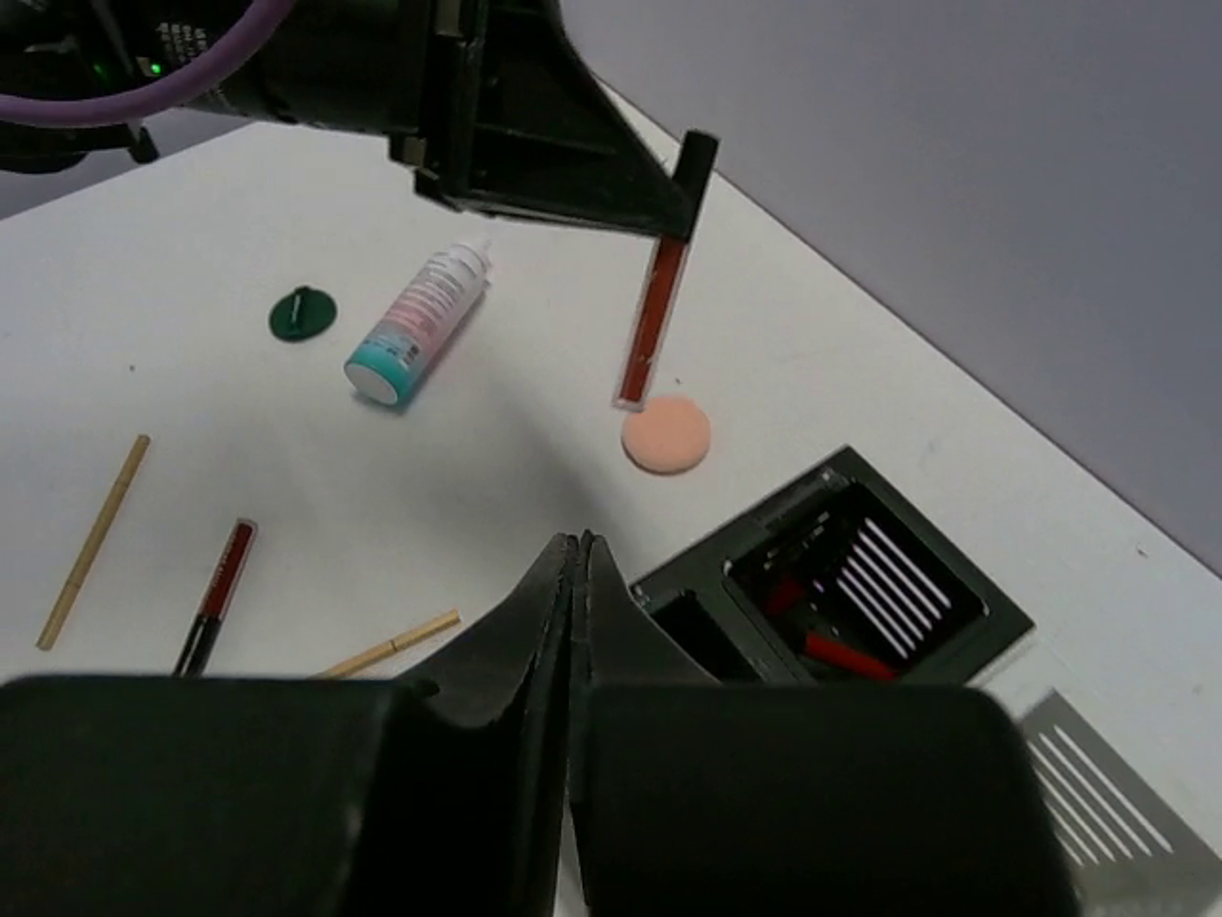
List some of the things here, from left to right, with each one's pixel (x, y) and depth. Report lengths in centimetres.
- wooden stick: [65, 600]; 45.3 cm
- dark green round lid: [304, 314]; 57.0 cm
- wooden stick: [380, 652]; 42.9 cm
- pink and teal bottle: [390, 363]; 50.0 cm
- red object: [669, 256]; 27.4 cm
- round pink sponge: [671, 434]; 49.6 cm
- red object: [818, 648]; 35.4 cm
- black plastic organizer box: [833, 575]; 39.2 cm

